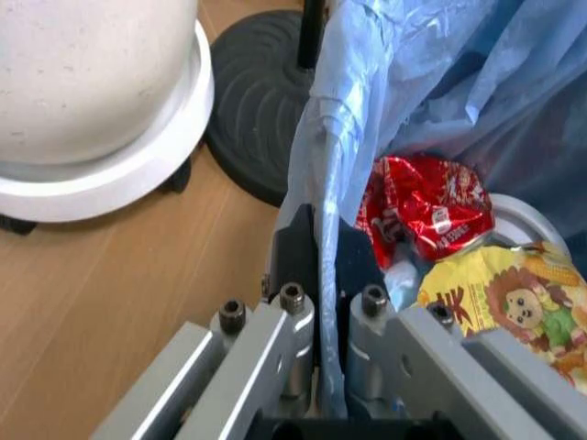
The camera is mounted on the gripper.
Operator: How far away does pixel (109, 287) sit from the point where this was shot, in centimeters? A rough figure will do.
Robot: Approx. 42 centimeters
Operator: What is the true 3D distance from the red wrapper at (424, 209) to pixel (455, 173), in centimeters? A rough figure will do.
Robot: Approx. 3 centimeters
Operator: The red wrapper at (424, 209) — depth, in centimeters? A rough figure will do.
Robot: Approx. 20 centimeters
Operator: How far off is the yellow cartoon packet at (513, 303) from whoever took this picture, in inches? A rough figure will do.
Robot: Approx. 7 inches
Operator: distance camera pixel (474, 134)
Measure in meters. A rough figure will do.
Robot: Approx. 0.20 meters
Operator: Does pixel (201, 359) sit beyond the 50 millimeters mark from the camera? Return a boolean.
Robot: True
